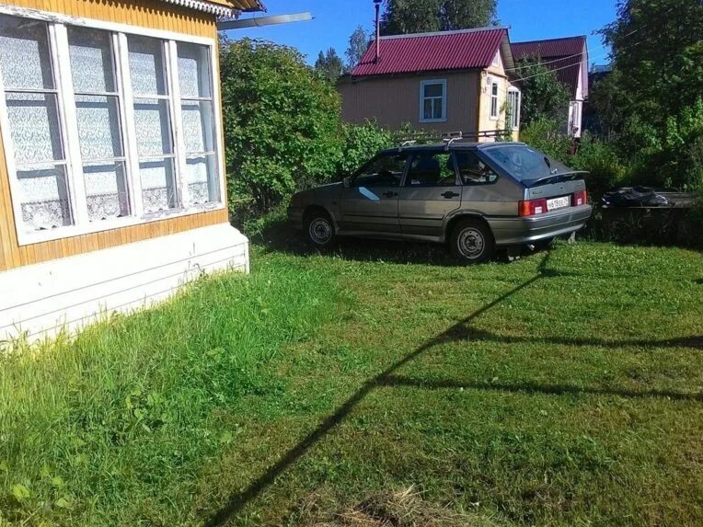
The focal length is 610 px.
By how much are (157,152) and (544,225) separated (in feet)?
16.1

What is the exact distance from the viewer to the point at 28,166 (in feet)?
17.1

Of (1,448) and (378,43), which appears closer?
(1,448)

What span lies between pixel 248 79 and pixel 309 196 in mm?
2752

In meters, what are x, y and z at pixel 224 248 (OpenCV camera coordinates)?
(-1.54, -0.18, 7.42)

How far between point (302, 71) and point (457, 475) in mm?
9588

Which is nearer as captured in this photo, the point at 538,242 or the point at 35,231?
the point at 35,231

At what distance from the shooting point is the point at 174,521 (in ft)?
10.4

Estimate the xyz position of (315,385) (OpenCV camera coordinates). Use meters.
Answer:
(-0.28, 0.93, 4.63)

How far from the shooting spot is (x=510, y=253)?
842 centimetres

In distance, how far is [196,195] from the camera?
7.26m

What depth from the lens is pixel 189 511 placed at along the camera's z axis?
324 centimetres

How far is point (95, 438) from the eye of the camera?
369cm

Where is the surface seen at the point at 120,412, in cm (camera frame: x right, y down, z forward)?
(-150, 97, 395)

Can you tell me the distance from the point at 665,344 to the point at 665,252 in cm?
386

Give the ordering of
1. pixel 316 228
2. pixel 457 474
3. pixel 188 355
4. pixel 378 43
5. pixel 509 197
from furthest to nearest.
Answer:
1. pixel 378 43
2. pixel 316 228
3. pixel 509 197
4. pixel 188 355
5. pixel 457 474

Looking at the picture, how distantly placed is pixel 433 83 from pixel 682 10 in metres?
8.74

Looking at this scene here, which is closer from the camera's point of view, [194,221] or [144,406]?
[144,406]

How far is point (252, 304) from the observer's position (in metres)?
6.13

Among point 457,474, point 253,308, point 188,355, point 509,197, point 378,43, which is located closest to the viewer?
point 457,474

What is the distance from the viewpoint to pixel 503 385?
175 inches

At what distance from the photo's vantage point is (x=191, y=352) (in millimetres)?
4806

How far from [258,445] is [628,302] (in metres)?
4.27
